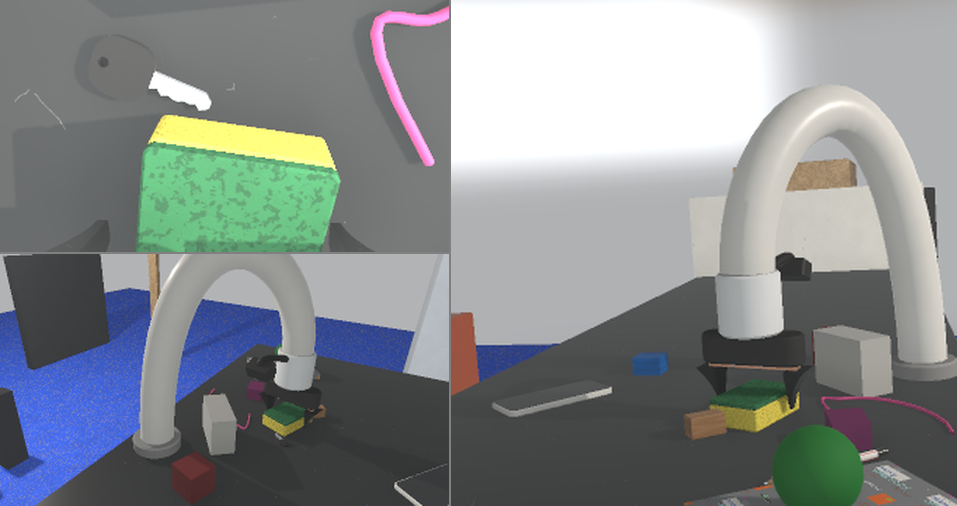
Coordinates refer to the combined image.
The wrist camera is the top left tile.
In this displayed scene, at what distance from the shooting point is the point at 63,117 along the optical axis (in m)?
0.160

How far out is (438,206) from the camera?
0.543ft

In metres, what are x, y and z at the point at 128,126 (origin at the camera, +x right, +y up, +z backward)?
(-0.036, 0.000, -0.160)

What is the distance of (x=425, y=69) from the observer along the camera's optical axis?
144 mm

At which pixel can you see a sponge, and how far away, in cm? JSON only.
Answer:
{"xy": [231, 215], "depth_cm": 13.6}

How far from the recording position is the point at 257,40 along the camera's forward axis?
14.4cm

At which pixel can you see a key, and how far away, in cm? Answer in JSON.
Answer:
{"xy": [136, 73], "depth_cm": 14.8}

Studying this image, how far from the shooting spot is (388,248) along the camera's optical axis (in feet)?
0.574

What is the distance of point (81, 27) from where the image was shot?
0.478 feet

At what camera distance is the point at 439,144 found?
0.509 ft

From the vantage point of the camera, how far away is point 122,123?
0.159 metres
